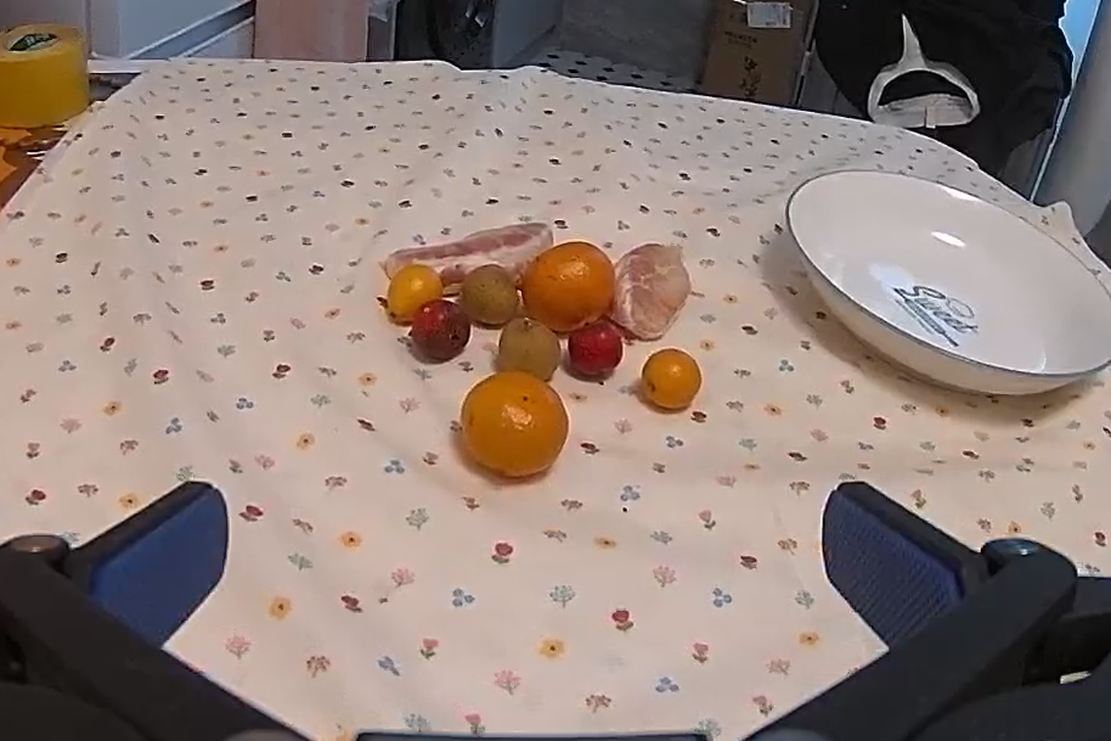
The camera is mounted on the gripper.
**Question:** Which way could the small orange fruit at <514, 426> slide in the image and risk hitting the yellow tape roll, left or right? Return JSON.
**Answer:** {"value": "left"}

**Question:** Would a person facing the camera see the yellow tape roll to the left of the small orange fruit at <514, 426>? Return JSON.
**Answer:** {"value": "no"}

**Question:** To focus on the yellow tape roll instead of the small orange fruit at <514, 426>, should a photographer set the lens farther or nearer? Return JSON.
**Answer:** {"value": "farther"}

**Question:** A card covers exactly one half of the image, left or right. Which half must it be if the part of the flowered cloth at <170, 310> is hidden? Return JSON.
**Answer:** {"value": "left"}

